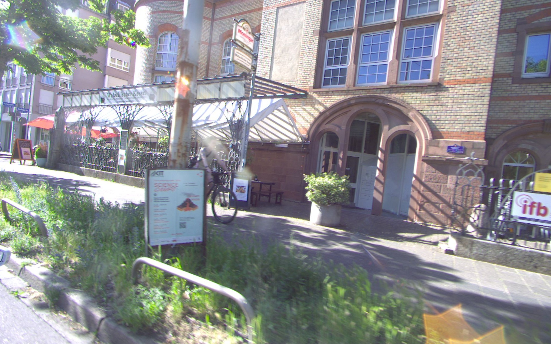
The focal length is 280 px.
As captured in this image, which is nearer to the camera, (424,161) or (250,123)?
(250,123)

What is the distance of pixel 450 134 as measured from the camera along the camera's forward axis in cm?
883

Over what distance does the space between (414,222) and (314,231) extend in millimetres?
4797

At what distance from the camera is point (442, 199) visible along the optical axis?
881cm

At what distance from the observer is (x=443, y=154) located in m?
8.84

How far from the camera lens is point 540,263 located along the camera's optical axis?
4695mm

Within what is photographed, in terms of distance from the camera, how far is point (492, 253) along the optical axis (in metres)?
5.05

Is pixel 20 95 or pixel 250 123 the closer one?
pixel 250 123

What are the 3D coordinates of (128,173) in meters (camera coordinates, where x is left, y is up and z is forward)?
(5.83, 0.22, 11.14)

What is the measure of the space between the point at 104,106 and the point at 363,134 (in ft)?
38.2

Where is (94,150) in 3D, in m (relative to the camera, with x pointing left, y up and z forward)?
(8.03, 1.24, 12.46)

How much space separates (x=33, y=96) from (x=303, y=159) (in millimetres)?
29830

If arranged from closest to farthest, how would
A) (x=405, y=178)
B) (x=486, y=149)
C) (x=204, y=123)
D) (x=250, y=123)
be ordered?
(x=250, y=123) < (x=204, y=123) < (x=486, y=149) < (x=405, y=178)

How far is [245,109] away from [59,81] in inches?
1137

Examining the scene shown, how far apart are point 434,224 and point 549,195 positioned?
4.19 metres

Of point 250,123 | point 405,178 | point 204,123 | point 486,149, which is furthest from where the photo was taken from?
point 405,178

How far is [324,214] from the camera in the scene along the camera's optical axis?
22.1 ft

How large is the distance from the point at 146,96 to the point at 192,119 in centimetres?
829

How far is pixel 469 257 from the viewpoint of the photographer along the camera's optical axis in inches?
204

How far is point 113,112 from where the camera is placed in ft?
45.7

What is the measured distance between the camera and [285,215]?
7.78 metres

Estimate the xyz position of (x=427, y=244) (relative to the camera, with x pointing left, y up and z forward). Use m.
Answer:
(-3.18, -1.32, 5.98)

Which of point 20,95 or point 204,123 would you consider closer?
point 204,123
